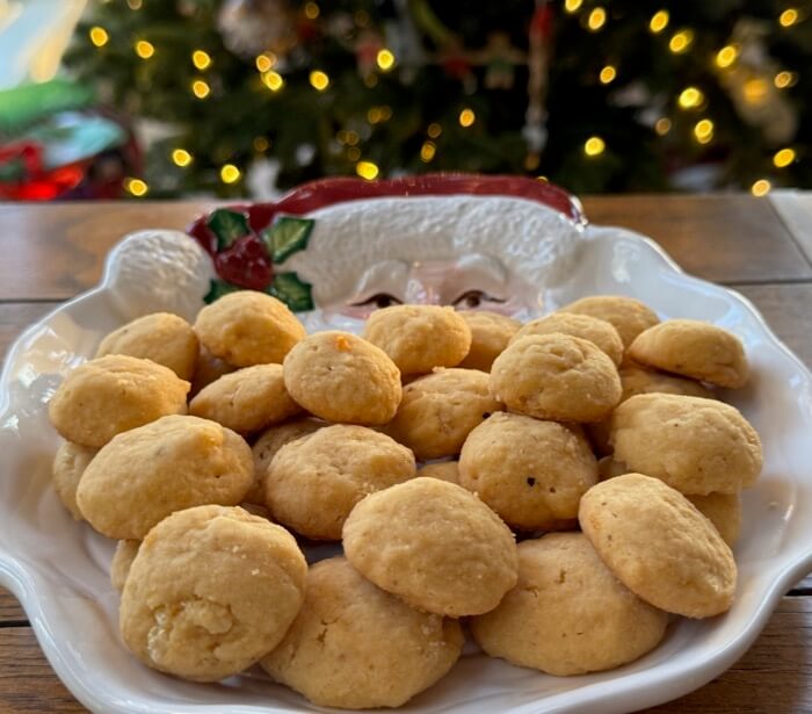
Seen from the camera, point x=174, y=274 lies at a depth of 507 millimetres.
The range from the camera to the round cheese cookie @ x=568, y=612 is 357 millimetres.
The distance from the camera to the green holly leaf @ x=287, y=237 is 530 millimetres.
